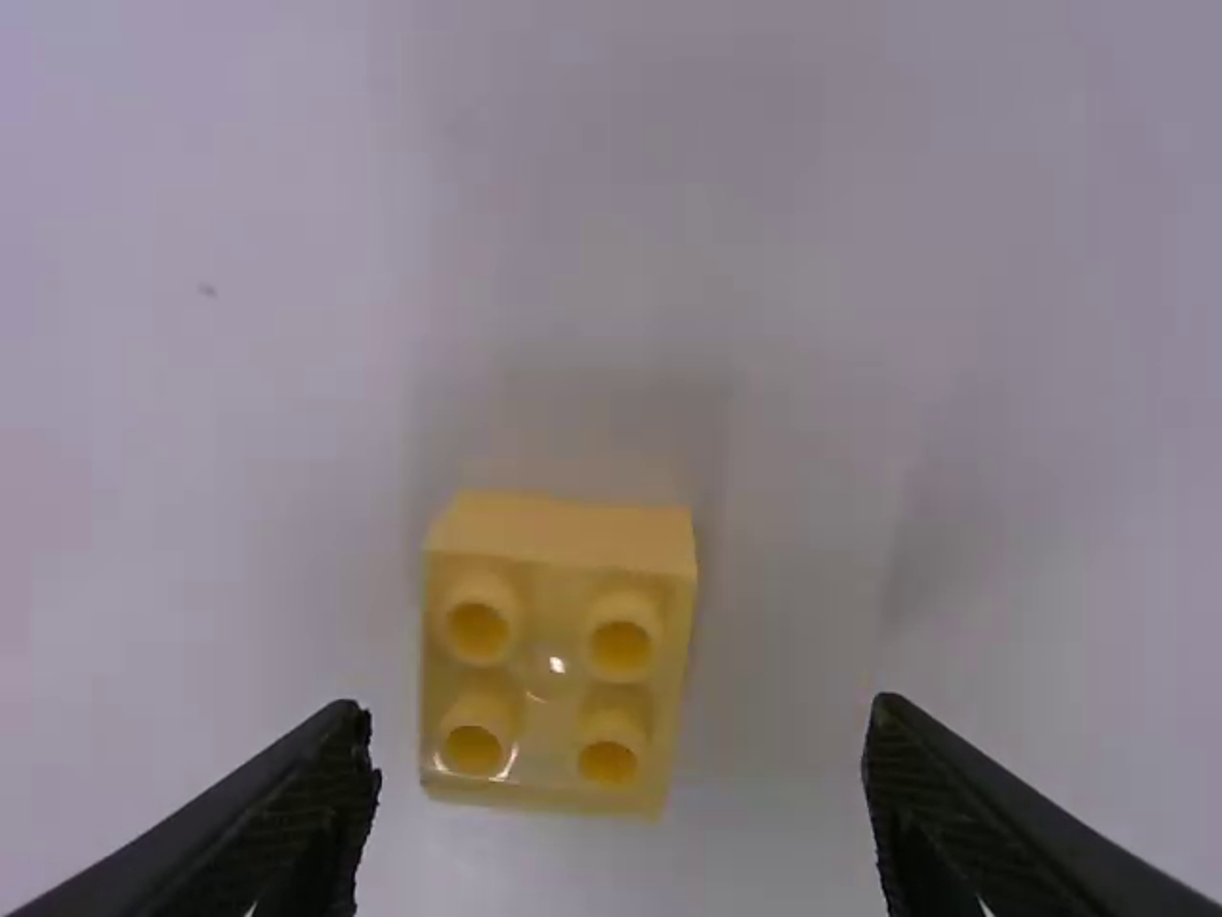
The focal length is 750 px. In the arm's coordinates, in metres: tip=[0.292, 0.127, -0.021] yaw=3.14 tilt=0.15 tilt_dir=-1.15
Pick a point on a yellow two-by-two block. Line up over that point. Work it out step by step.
Yellow two-by-two block: at (556, 660)
Where the gripper would land: (618, 741)
Offset right in the image ≈ -0.006 m
Offset up in the image ≈ 0.014 m
Image right, in the arm's axes = (cos(yaw), sin(yaw)) = (cos(3.14), sin(3.14)) = (-1.000, 0.002)
Image up, in the arm's axes = (-sin(yaw), cos(yaw)) = (-0.002, -1.000)
Move = offset right · image right + offset up · image up = -0.006 · (-1.000, 0.002) + 0.014 · (-0.002, -1.000) = (0.006, -0.014) m
Goal = tip + move = (0.292, 0.127) + (0.006, -0.014) = (0.298, 0.113) m
Distance to move = √(0.006² + (-0.014)²) = 0.015 m
Lined up already (within 0.02 m)? 0.015 < 0.02, so yes
